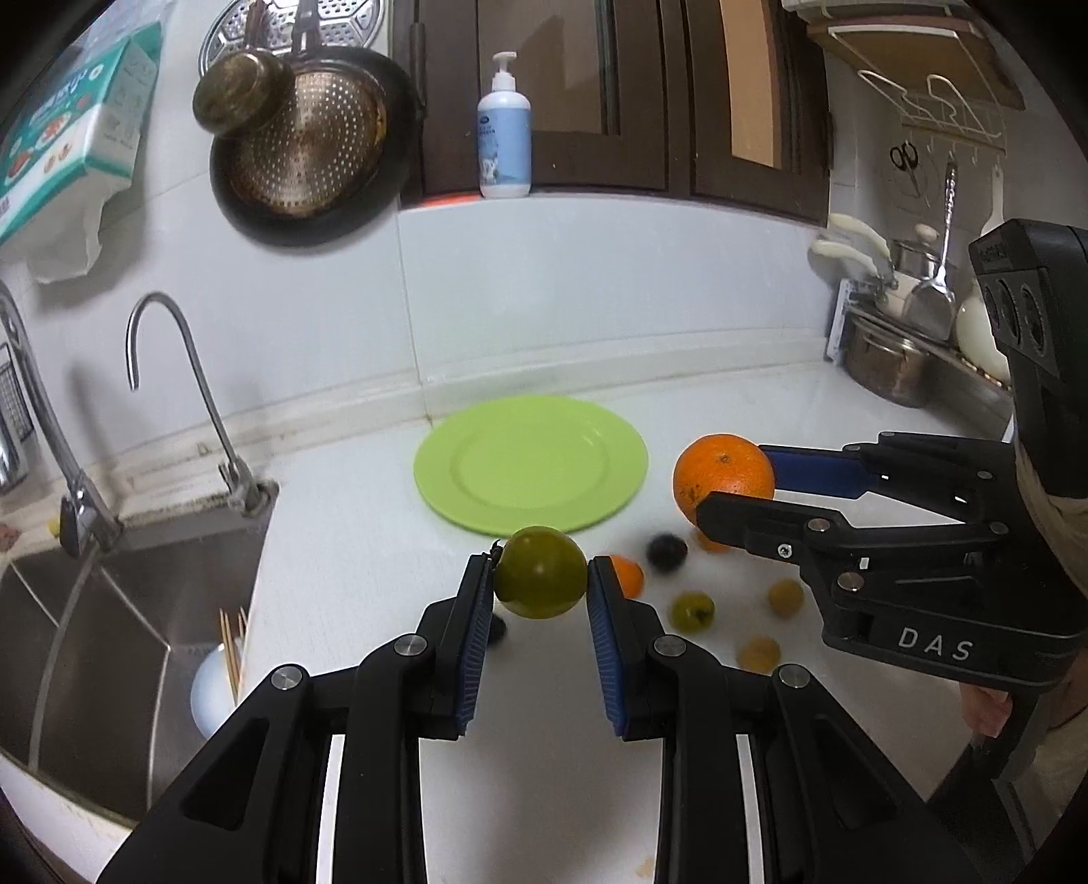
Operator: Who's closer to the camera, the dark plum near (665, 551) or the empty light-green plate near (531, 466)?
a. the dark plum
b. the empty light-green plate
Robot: a. the dark plum
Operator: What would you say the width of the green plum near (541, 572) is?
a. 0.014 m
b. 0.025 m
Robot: b. 0.025 m
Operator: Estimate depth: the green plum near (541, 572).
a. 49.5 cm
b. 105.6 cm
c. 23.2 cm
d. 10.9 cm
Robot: d. 10.9 cm
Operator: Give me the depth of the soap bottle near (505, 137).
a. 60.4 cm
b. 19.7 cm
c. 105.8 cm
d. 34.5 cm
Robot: d. 34.5 cm
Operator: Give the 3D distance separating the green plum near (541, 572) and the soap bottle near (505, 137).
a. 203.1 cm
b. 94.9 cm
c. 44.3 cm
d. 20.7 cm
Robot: c. 44.3 cm
